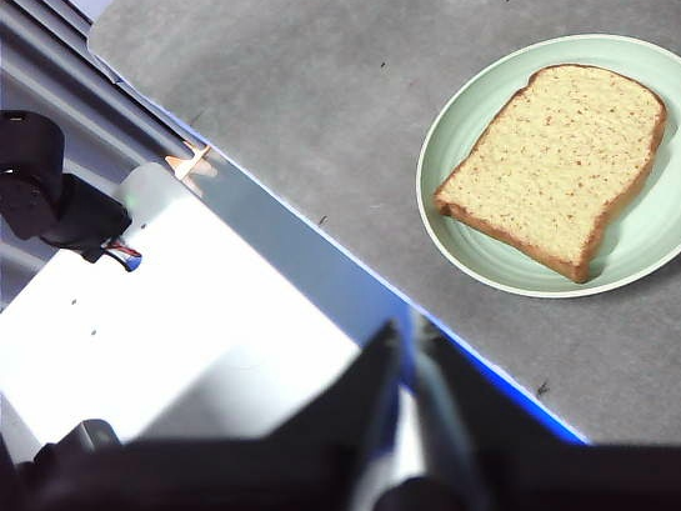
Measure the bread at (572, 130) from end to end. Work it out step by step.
Actual size ≈ 13.9 cm
Endpoints: (507, 242), (608, 70)
Apparent size = √((608 − 507)² + (242 − 70)²) = 199 px
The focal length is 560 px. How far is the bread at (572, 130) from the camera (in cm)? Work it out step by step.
Depth = focal length × actual size ÷ apparent size = 560 × 13.9 ÷ 199 = 39.1 cm
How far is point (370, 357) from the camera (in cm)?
10.6
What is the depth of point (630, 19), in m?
0.421
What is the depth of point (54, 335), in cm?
50.7
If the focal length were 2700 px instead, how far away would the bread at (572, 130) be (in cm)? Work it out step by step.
Depth = focal length × actual size ÷ apparent size = 2700 × 13.9 ÷ 199 = 188.6 cm
